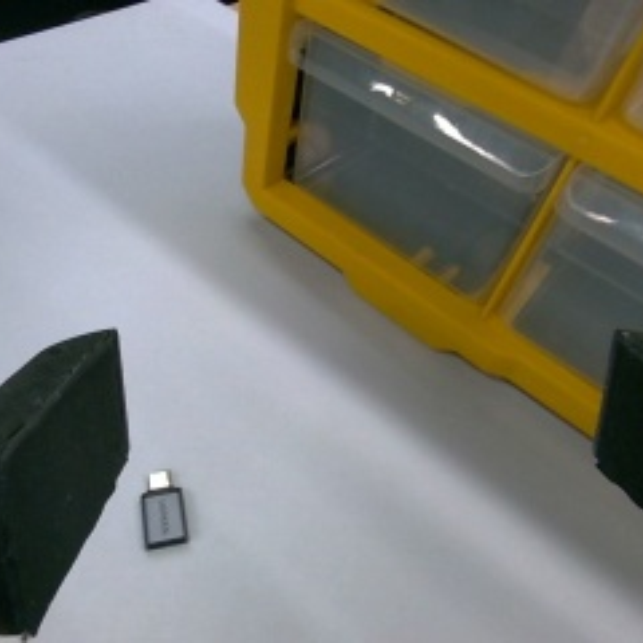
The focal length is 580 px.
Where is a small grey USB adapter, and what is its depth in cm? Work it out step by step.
Pixel: (162, 518)
Edge pixels: (159, 472), (166, 544)
Apparent size = √((166 − 159)² + (544 − 472)²) = 72 px
Actual size ≈ 2.6 cm
Distance = focal length × actual size / apparent size = 580 × 2.6 / 72 = 20.9 cm
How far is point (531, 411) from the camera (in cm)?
25.2
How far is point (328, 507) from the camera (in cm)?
21.2
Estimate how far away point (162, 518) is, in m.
0.20
